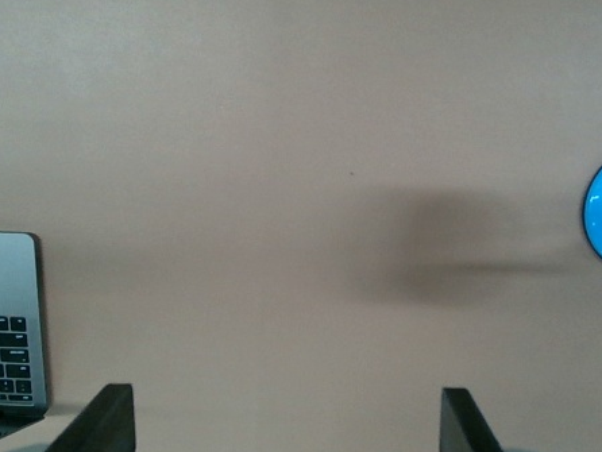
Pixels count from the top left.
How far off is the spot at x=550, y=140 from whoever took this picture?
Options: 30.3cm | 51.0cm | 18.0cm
51.0cm

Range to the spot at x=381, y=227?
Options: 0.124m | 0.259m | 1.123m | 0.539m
0.539m

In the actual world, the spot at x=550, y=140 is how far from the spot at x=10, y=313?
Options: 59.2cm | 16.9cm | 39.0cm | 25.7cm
59.2cm

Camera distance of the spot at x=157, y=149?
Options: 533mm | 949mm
533mm

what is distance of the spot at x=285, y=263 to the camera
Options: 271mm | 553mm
553mm

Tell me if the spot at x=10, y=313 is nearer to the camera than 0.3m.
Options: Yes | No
No

